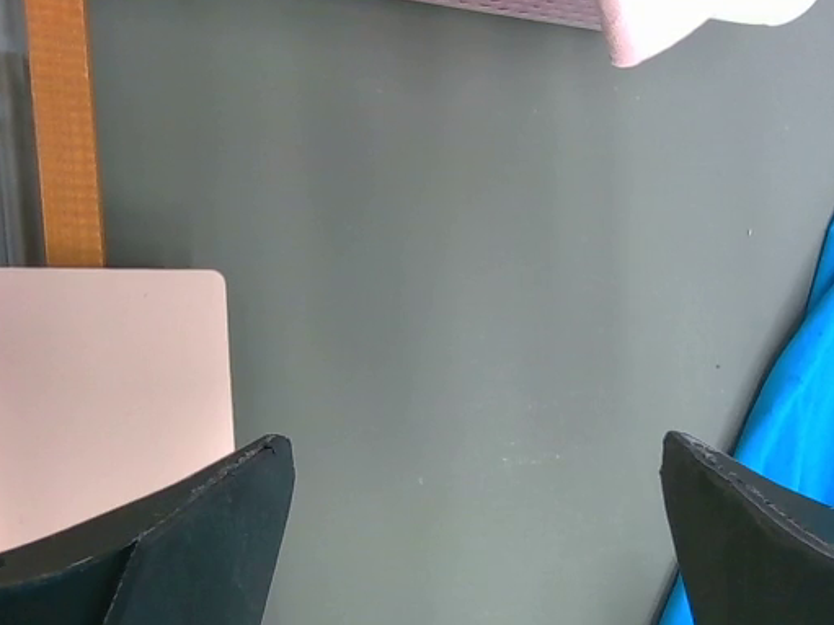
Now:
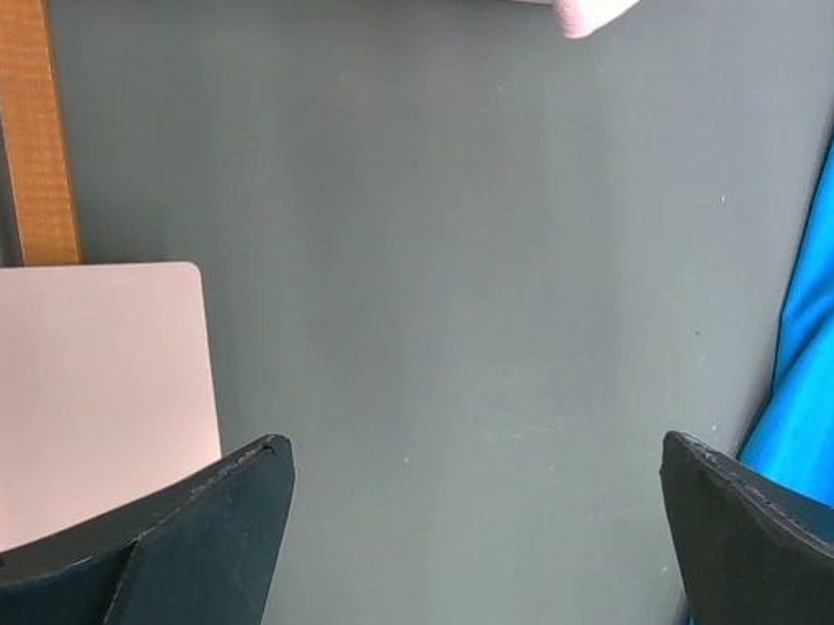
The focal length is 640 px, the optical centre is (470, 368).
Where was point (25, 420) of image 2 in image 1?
[38, 423]
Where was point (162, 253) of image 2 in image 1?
[187, 260]
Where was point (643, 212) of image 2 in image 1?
[670, 242]
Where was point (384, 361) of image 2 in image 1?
[403, 379]
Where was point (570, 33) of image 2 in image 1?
[618, 62]
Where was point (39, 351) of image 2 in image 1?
[58, 353]
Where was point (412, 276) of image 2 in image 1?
[436, 294]
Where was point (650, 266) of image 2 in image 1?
[674, 296]
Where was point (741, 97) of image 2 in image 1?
[773, 130]
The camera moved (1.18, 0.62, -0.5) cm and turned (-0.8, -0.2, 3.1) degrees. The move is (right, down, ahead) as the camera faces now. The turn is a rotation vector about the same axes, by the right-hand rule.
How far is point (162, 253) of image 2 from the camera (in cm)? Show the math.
In image 1: (187, 260)
Lens distortion: small
Without the rotation = (187, 260) rotated by (0.8, 0.2, -3.1) degrees = (183, 266)
Parallax in x = 183 − 162 = 21 px
Pixels from centre = 183 − 470 = -287 px
Depth = (focal length × move right − pixels from centre × move ahead) / parallax = (640 × 1.18 − (-287) × (-0.5)) / 21 = (755.2 − 143.5) / 21 = 611.7 / 21 = 29.1 cm
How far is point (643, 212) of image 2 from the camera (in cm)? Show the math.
In image 1: (670, 242)
Lens distortion: small
Without the rotation = (670, 242) rotated by (0.8, 0.2, -3.1) degrees = (666, 222)
Parallax in x = 666 − 643 = 23 px
Pixels from centre = 666 − 470 = 196 px
Depth = (focal length × move right − pixels from centre × move ahead) / parallax = (640 × 1.18 − 196 × (-0.5)) / 23 = (755.2 − (-98)) / 23 = 853.2 / 23 = 37.1 cm
